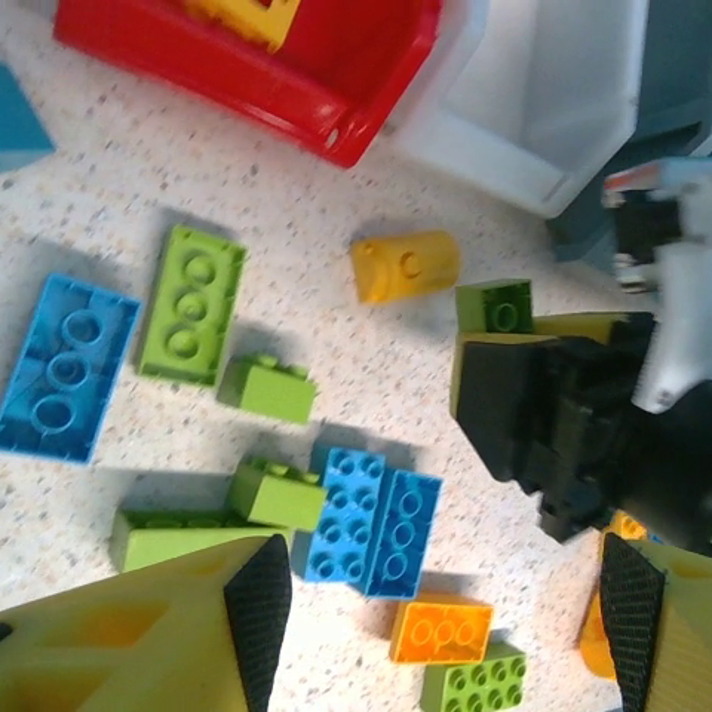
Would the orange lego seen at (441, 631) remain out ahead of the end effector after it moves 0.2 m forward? No
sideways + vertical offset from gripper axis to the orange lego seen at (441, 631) Left: 0.002 m and down: 0.206 m
